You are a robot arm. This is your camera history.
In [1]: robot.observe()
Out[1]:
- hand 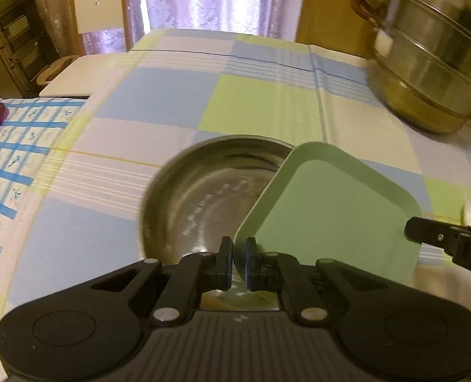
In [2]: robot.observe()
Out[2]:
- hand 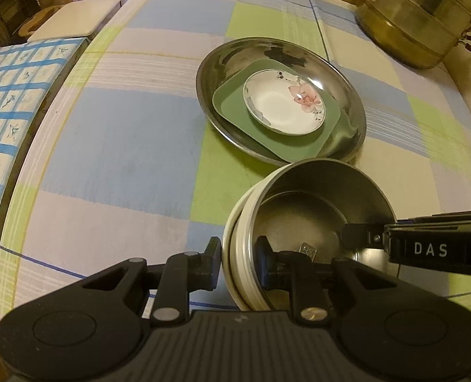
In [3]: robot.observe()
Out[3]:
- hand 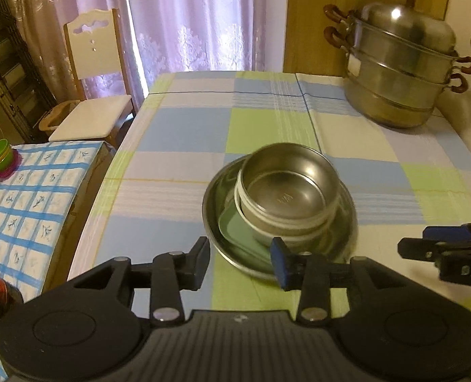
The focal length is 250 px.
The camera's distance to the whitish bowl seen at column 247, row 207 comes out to 270mm.
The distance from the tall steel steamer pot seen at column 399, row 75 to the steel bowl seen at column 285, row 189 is 376mm.
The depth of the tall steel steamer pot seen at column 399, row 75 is 400mm.
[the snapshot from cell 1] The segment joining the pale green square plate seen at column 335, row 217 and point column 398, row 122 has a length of 332mm.
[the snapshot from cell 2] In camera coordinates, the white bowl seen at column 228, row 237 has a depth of 141mm.
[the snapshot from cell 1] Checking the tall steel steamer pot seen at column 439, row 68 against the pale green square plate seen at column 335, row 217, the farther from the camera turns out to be the tall steel steamer pot.
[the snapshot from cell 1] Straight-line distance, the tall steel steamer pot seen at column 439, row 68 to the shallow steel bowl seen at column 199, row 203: 419mm.
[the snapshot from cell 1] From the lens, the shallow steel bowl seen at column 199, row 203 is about 266mm away.
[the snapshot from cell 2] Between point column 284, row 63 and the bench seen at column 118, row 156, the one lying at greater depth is point column 284, row 63.
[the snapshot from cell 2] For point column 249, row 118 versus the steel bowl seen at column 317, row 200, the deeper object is point column 249, row 118.
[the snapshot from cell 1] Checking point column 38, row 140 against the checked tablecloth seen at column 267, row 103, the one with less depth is the checked tablecloth seen at column 267, row 103.
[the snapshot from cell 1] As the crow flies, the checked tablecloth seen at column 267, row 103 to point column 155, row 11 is 1372mm.
